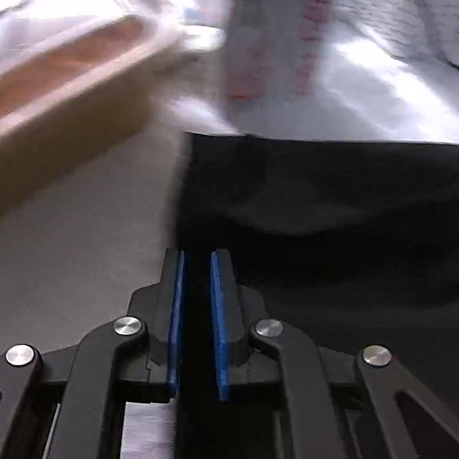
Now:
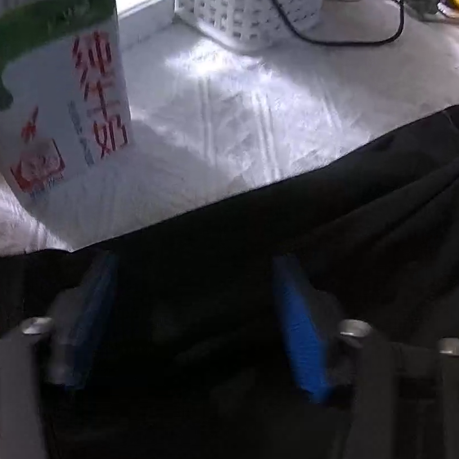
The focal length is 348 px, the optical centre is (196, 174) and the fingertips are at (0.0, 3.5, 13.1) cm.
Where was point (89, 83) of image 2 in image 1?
[306, 33]
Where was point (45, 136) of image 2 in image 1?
[264, 62]
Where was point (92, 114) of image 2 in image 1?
[301, 58]
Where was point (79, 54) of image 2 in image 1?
[309, 8]
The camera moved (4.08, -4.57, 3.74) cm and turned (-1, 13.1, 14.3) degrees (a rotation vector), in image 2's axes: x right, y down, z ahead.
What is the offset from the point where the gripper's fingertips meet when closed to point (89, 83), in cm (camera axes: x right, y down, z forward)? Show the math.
In image 1: (306, 33)
Lens distortion: too large to triangulate
Estimated depth ≈ 12.6 cm
Right of the camera ≈ -4.1 cm
Down from the camera ≈ -3.5 cm
From the fingertips = (right, down, depth) − fingertips = (-4.1, -3.5, 12.6) − (0.0, 3.5, 13.1) = (-4.1, -7.0, -0.5) cm
Between the fingers? no
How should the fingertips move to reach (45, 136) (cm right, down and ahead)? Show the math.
In image 1: (264, 62)
Lens distortion: too large to triangulate
Estimated depth ≈ 12.9 cm
Right of the camera ≈ -6.0 cm
Down from the camera ≈ -1.5 cm
From the fingertips = (right, down, depth) − fingertips = (-6.0, -1.5, 12.9) − (0.0, 3.5, 13.1) = (-6.0, -5.0, -0.2) cm
Between the fingers? no
